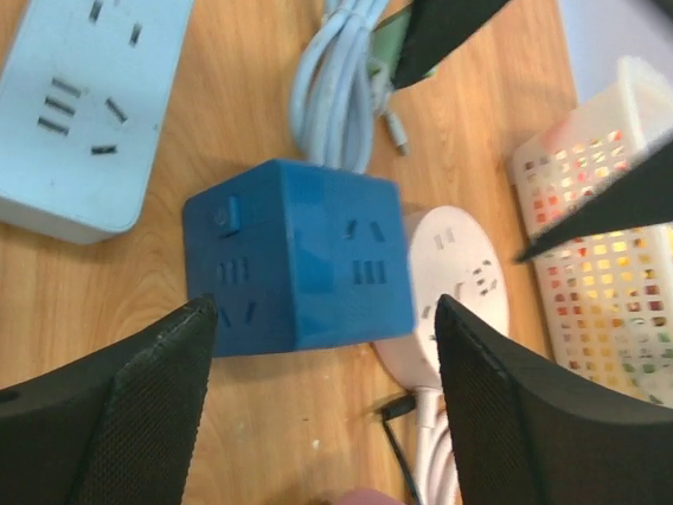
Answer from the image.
Where along the depth axis is the spot at column 655, row 288, counting from the camera (centimetres)? Around 32.4 centimetres
i need the depth for the spot at column 183, row 66
Report lengths in centimetres. Around 20.5 centimetres
So how far away from us is the spot at column 5, row 43 in this picture (centimetres)? Around 15.9 centimetres
Depth reading at the spot at column 23, row 84 (centimetres)? Around 13.5 centimetres
Give me the depth of the spot at column 587, row 173. Report lengths in centimetres. Around 35.4 centimetres
Need the farther of the spot at column 45, row 500 and the spot at column 529, row 153 from the camera. The spot at column 529, row 153
